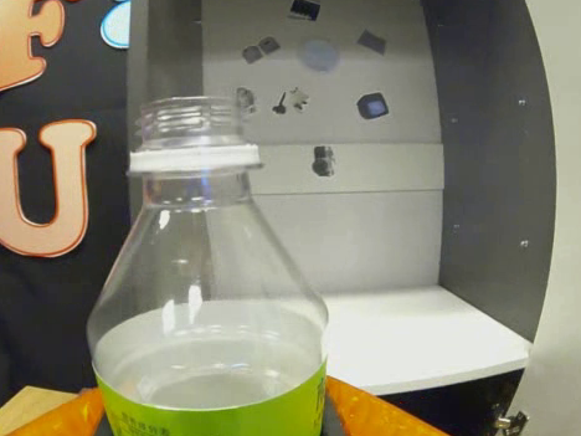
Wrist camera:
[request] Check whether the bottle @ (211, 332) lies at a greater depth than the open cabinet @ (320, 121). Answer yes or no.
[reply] no
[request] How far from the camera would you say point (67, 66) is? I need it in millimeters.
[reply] 645 mm
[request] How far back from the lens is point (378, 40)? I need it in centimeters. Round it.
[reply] 56 cm
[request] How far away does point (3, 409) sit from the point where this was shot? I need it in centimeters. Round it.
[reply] 58 cm
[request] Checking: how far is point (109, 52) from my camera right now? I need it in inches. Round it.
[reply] 26 in
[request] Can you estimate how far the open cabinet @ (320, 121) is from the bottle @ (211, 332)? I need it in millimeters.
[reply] 519 mm
